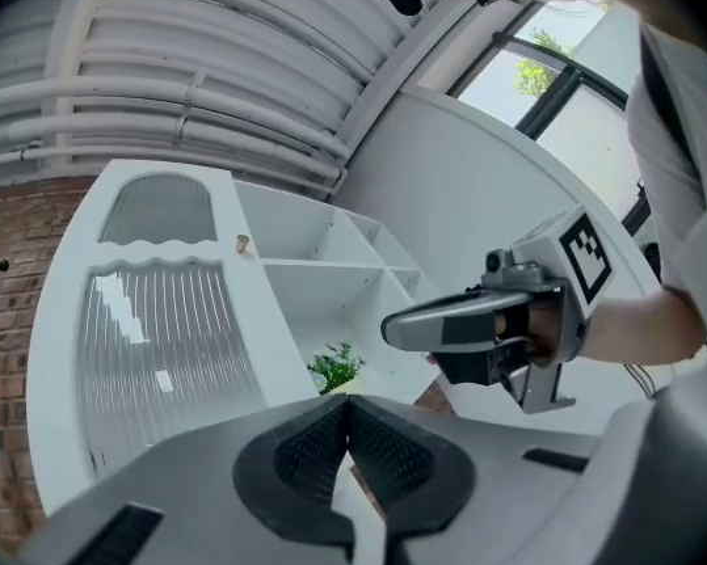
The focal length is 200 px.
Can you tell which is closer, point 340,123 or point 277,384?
point 277,384

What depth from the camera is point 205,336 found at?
18.5 centimetres

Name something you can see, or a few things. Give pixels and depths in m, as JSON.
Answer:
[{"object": "knob", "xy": [243, 243], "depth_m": 0.272}, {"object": "door", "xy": [161, 344], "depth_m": 0.150}]

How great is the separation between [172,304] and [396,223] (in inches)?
49.99

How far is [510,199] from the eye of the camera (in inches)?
32.72

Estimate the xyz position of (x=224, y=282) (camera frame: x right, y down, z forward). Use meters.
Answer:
(-0.173, -0.002, 0.238)

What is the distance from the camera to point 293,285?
1.373ft

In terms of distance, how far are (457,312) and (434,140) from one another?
4.508 ft

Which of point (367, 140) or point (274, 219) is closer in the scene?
point (274, 219)

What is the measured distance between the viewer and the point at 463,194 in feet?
3.244

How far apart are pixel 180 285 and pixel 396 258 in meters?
0.814

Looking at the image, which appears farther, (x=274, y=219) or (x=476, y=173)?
(x=476, y=173)

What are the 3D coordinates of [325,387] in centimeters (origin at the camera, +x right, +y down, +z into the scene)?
(-5.9, 22.7, 39.3)

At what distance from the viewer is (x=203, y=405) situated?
141 millimetres

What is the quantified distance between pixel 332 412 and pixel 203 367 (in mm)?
169

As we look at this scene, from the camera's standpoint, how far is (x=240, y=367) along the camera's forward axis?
0.187m

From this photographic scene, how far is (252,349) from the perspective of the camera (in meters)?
0.198

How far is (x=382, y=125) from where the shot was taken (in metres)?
1.292
